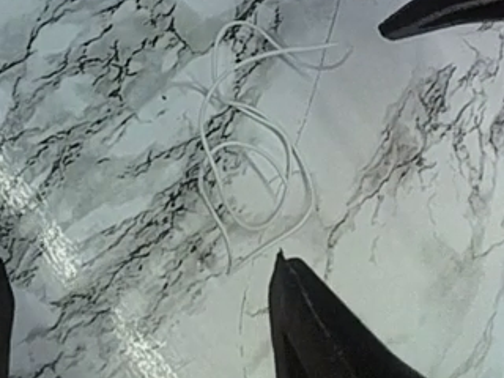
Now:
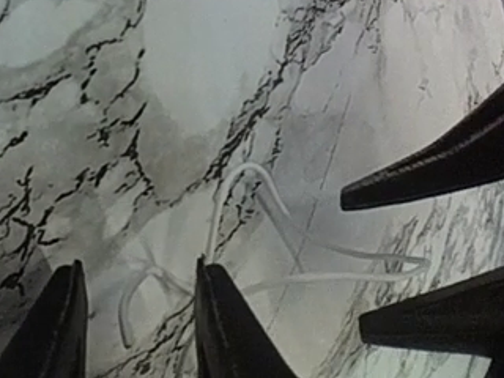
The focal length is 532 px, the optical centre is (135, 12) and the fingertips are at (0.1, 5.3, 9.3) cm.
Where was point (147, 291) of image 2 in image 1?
[196, 99]
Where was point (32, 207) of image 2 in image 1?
[120, 58]
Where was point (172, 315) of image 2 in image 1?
[216, 115]
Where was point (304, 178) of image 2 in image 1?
[308, 35]
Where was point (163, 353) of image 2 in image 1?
[214, 138]
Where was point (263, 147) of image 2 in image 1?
[266, 19]
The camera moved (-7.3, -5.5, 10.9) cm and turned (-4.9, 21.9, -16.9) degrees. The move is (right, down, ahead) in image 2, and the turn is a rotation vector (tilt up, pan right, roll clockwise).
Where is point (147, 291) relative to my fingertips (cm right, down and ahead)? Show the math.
In image 1: (196, 99)
Lens distortion: too large to triangulate
Depth by eye ≈ 11.6 cm
Right of the camera ≈ 0.3 cm
Down from the camera ≈ 6.7 cm
Offset = (right, down, depth) - fingertips = (0.3, 6.7, 11.6) - (0.1, 5.3, 9.3) = (0.2, 1.4, 2.3) cm
Would closing now pinch that exact spot? no
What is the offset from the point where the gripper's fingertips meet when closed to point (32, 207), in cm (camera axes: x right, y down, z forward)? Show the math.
In image 1: (120, 58)
Lens distortion: large, but it mostly cancels out here
Corrected for the turn = (120, 58) rotated by (4.9, -21.9, 16.9) degrees = (-100, -24)
Shift in y = -24 - 207 = -231 px
Pixels from centre = -24 - 12 = -36 px
Depth = (focal length · move down - pixels from centre · move ahead) / shift = (532 · (-5.5) - (-36) · 10.9) / (-231) = (-2926 - (-392.4)) / (-231) = -2533.6 / (-231) = 11.0 cm
Right of the camera ≈ -2.3 cm
Down from the camera ≈ 4.3 cm
Offset = (right, down, depth) - fingertips = (-2.3, 4.3, 11.0) - (0.1, 5.3, 9.3) = (-2.4, -1.0, 1.7) cm
Would closing now pinch that exact spot? no
